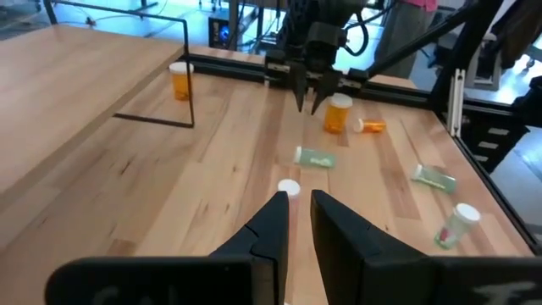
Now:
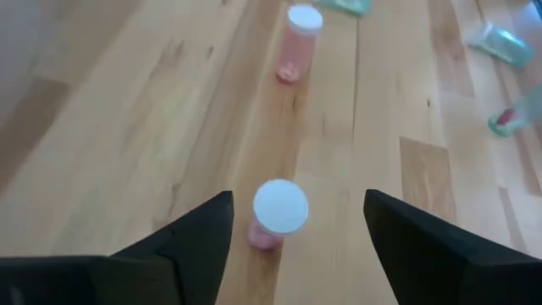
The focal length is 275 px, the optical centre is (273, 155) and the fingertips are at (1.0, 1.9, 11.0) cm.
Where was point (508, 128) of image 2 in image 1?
[448, 242]
